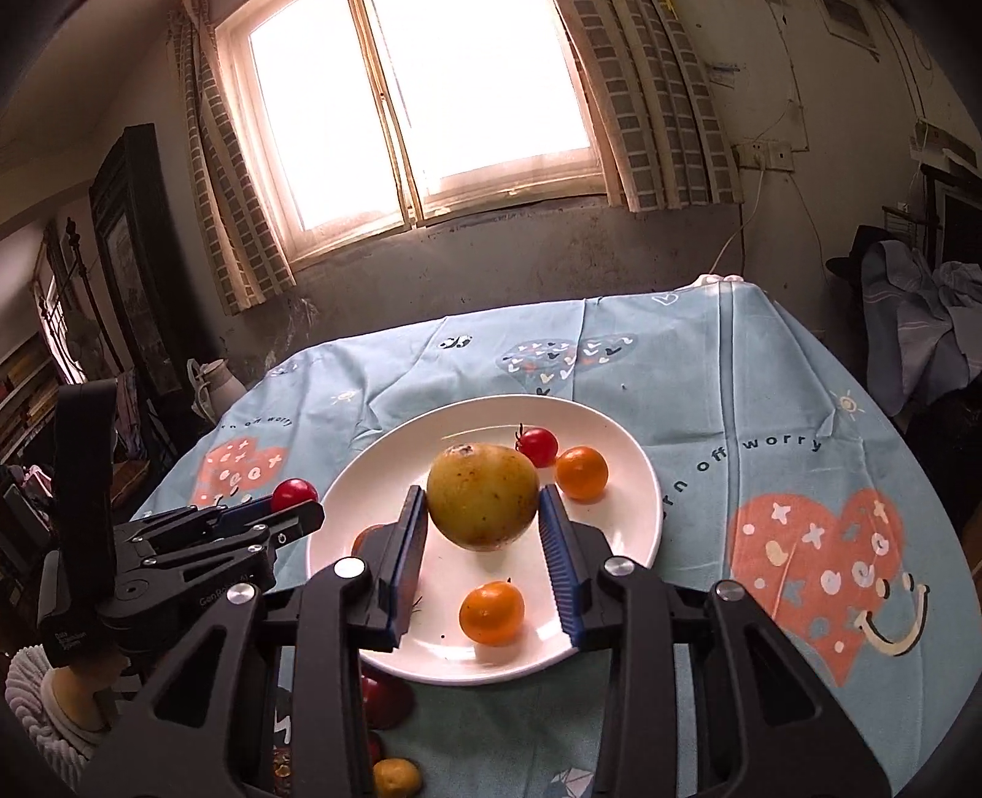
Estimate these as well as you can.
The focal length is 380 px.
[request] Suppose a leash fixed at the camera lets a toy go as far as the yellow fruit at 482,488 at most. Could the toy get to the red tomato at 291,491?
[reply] No.
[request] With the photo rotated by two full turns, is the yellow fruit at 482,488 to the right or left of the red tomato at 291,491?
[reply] Right.
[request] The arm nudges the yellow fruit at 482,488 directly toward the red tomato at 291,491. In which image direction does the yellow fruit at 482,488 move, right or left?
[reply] Left.
